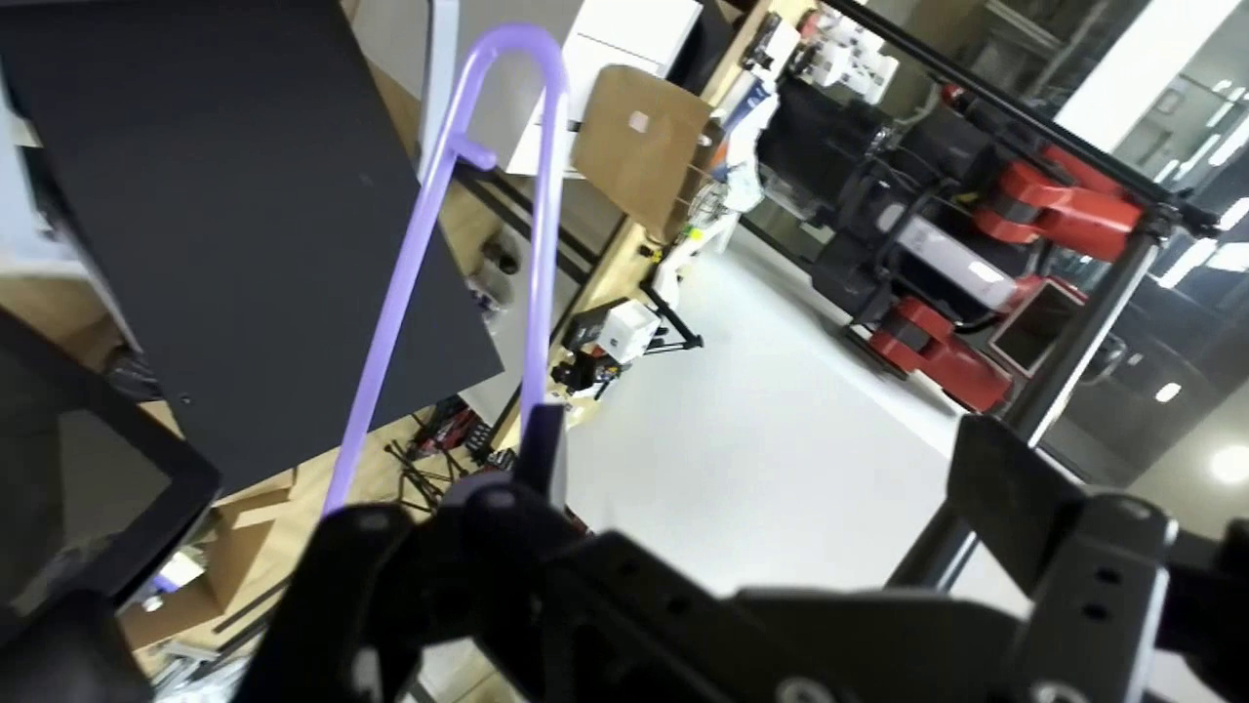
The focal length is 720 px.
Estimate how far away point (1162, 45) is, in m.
2.375
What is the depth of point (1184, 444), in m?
3.510
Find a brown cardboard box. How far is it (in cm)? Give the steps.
Position in the image: (639, 157)
Opposite edges: (583, 123), (703, 181)
Apparent size = √((703 − 583)² + (181 − 123)²) = 133 px
Real size ≈ 29.1 cm
Depth = focal length × real size ÷ apparent size = 720 × 29.1 ÷ 133 = 157.5 cm
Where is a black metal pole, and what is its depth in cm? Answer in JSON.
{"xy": [1038, 411], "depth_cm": 40.9}
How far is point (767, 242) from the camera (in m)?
2.888
